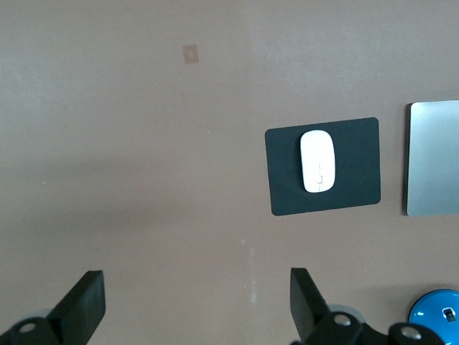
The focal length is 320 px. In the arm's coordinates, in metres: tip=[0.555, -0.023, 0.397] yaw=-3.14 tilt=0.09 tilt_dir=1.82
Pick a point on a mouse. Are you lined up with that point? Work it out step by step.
Mouse: pixel (318, 154)
Where the gripper would land: (208, 151)
Offset right in the picture ≈ 0.193 m
Offset up in the picture ≈ -0.005 m
Picture right, in the arm's axes = (cos(yaw), sin(yaw)) = (cos(-3.14), sin(-3.14)) = (-1.000, -0.002)
Picture up, in the arm's axes = (-sin(yaw), cos(yaw)) = (0.002, -1.000)
Move = offset right * picture right + offset up * picture up = 0.193 * (-1.000, -0.002) + (-0.005) * (0.002, -1.000) = (-0.193, 0.005) m
Target = tip + move = (0.555, -0.023) + (-0.193, 0.005) = (0.362, -0.018) m
Length of the move = sqrt((-0.193)^2 + 0.005^2) = 0.193 m
Lined up (within 0.02 m)? 0.193 >= 0.02, so no
